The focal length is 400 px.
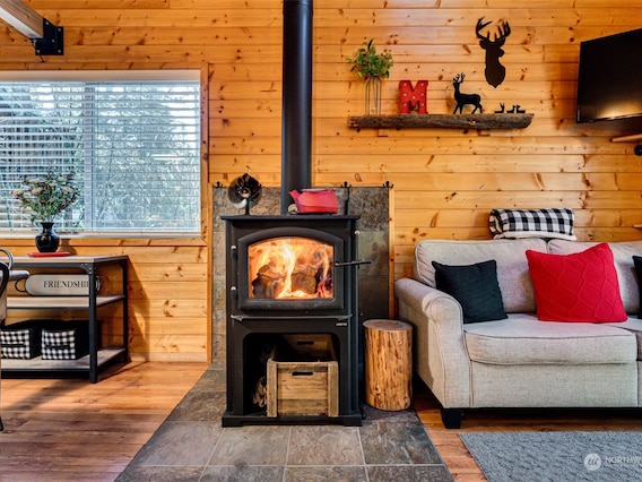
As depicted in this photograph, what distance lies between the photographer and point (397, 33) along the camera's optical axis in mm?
2874

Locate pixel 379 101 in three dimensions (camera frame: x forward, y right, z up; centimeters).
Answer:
(287, 41, 100)

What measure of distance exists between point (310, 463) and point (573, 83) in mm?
3032

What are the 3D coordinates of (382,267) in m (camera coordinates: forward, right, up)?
(2.85, 0.43, -0.19)

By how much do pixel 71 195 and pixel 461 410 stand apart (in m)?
2.75

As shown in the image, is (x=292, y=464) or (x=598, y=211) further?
(x=598, y=211)

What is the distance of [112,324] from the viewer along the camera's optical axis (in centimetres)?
287

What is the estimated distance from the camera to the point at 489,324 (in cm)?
216

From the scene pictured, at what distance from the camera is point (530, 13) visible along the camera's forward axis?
9.53ft

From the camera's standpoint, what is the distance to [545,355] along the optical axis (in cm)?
194

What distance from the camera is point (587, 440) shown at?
1866mm

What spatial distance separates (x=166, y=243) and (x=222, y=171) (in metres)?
0.66

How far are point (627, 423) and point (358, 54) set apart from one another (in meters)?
2.64

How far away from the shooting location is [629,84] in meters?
2.67

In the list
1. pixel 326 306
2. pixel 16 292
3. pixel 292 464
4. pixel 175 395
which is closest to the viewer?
pixel 292 464

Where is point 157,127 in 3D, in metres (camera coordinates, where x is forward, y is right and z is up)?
(2.94, -1.22, 0.85)

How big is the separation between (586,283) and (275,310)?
172 cm

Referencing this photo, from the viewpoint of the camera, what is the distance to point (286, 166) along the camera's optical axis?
7.70 feet

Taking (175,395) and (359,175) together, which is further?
(359,175)

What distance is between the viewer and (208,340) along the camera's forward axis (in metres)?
2.88

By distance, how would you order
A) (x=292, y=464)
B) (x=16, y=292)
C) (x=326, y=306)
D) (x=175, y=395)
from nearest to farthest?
(x=292, y=464) < (x=326, y=306) < (x=175, y=395) < (x=16, y=292)

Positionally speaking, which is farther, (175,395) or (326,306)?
(175,395)

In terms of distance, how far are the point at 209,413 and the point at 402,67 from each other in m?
2.56
